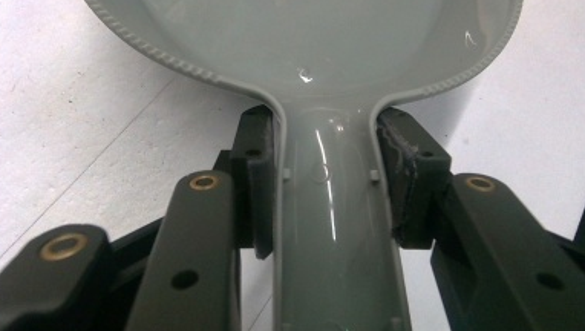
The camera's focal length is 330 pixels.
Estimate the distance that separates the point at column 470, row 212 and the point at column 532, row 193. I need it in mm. 121
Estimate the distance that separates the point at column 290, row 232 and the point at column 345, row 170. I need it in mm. 24
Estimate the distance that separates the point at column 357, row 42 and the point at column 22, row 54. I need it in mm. 150
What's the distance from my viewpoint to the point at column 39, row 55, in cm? 15.1
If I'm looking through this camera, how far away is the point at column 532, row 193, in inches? 6.2
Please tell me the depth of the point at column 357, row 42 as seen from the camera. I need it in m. 0.146
